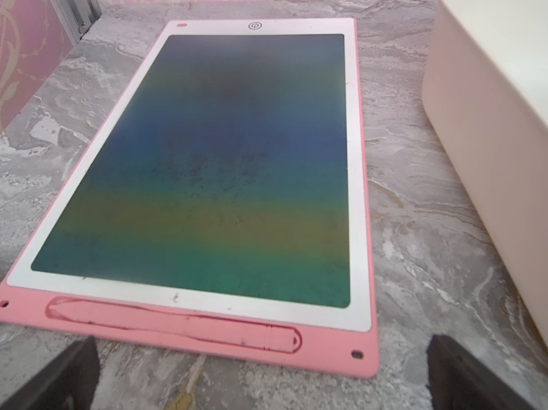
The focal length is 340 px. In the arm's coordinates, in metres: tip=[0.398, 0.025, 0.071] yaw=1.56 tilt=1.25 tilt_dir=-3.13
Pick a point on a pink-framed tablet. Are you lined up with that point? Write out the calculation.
Pink-framed tablet: pixel (199, 244)
Spot straight below the gripper: (271, 406)
Offset right in the picture ≈ -0.037 m
Offset up in the picture ≈ 0.068 m
Picture right, in the arm's axes = (cos(yaw), sin(yaw)) = (cos(1.56), sin(1.56)) = (0.011, 1.000)
Picture up, in the arm's axes = (-sin(yaw), cos(yaw)) = (-1.000, 0.011)
Move = offset right · picture right + offset up · picture up = -0.037 · (0.011, 1.000) + 0.068 · (-1.000, 0.011) = (-0.068, -0.036) m
Target = tip + move = (0.398, 0.025) + (-0.068, -0.036) = (0.330, -0.011) m
Length of the move = √((-0.068)² + (-0.036)²) = 0.077 m
Lined up (within 0.02 m)? 0.077 ≥ 0.02, so no
